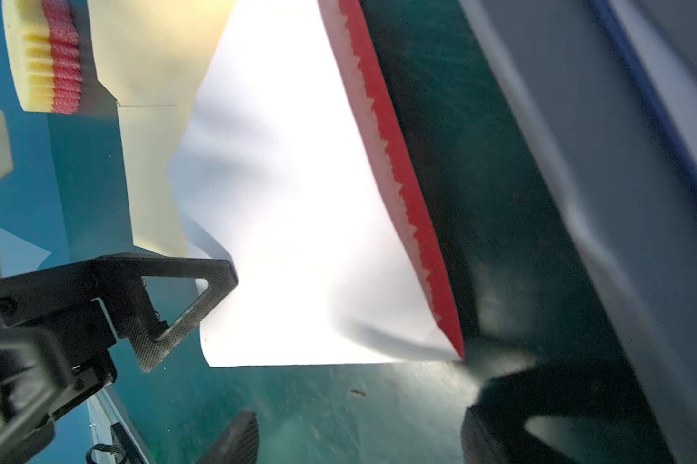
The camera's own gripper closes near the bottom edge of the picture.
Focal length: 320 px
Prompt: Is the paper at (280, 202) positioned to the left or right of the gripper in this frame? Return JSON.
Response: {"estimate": "left"}

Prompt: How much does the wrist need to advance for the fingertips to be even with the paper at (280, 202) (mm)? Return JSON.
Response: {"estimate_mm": 60}

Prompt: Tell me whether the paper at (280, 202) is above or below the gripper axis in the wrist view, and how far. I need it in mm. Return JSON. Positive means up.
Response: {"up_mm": 46}

